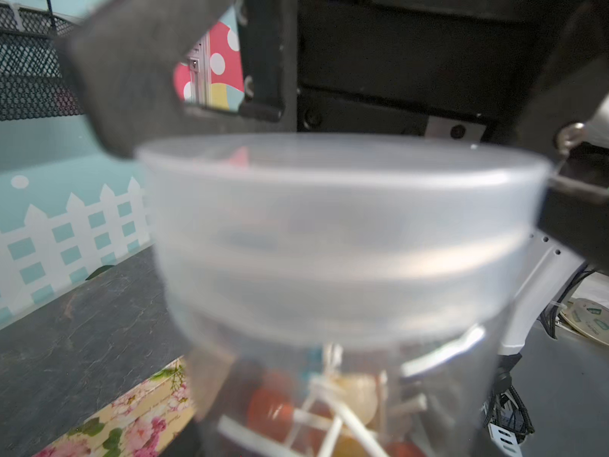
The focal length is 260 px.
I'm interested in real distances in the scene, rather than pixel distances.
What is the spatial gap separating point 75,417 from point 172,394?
0.11m

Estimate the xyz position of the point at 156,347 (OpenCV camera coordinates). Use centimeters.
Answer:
(-24.8, 18.8, 46.7)

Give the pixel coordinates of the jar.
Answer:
(436,376)

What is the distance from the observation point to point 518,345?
0.34 metres

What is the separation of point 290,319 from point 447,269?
0.130 ft

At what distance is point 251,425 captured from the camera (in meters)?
0.07

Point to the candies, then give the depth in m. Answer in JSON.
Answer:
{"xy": [274, 408], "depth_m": 0.052}

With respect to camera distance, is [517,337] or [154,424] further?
[154,424]

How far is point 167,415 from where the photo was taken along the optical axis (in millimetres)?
379

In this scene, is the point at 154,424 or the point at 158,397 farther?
the point at 158,397

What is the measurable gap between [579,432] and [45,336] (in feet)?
2.97

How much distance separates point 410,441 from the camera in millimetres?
55

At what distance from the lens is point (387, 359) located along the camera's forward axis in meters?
0.06

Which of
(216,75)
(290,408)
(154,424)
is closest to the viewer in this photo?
(290,408)

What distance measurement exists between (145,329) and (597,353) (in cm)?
96.8

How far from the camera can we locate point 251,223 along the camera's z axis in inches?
1.88

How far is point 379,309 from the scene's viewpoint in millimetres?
53

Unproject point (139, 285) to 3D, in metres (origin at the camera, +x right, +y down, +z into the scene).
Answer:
(-0.343, 0.112, 0.579)

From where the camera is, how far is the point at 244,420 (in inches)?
2.62
